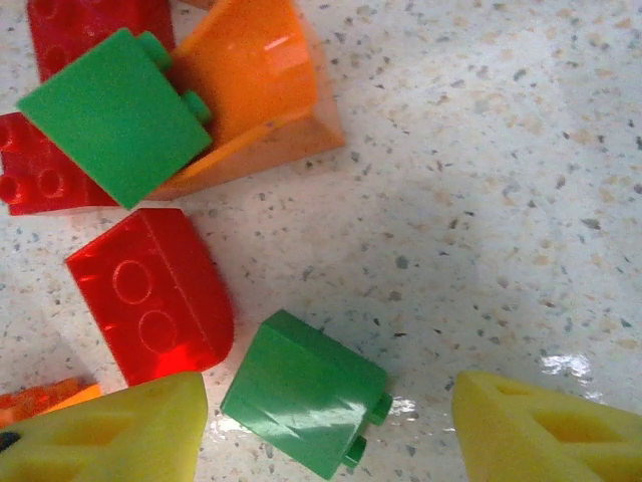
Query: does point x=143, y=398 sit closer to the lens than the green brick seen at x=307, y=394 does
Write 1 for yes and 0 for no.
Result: 1
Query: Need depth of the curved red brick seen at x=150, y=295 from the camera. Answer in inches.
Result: 4.3 in
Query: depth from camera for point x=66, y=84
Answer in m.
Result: 0.084 m
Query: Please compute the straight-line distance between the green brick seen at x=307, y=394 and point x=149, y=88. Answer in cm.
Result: 8.8 cm
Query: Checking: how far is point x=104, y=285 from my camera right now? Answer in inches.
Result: 4.5 in
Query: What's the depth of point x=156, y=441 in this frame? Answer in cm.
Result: 6.9 cm
